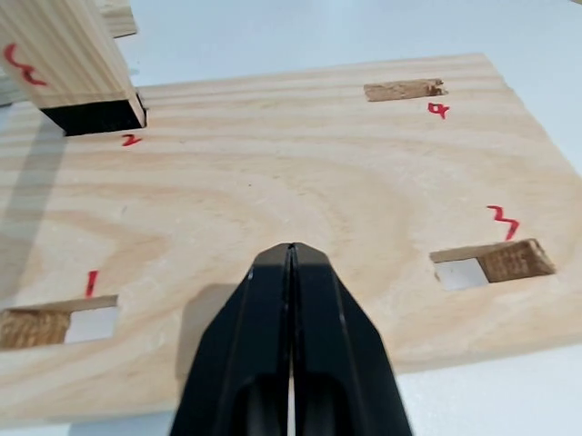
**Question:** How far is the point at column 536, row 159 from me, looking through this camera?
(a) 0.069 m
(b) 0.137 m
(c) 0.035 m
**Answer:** (b)

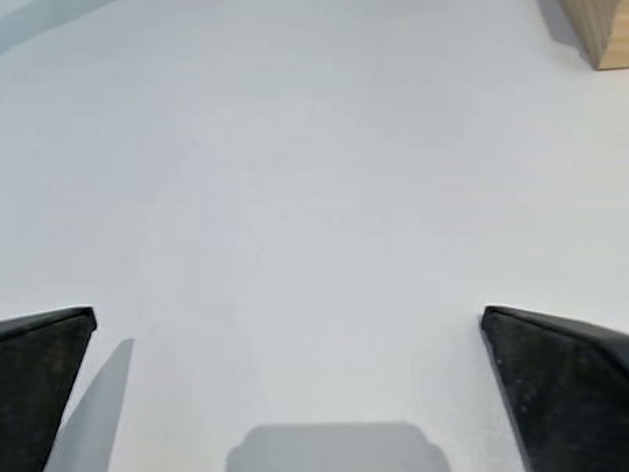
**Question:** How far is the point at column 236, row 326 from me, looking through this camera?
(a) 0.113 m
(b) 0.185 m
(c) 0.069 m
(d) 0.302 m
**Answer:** (a)

